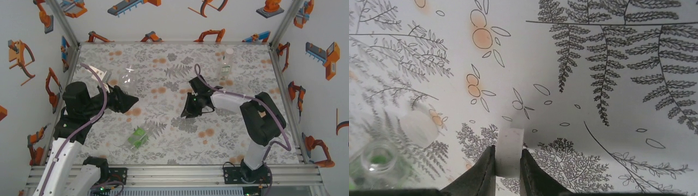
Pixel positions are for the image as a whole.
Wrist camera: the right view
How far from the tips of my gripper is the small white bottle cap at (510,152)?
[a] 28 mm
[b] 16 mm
b
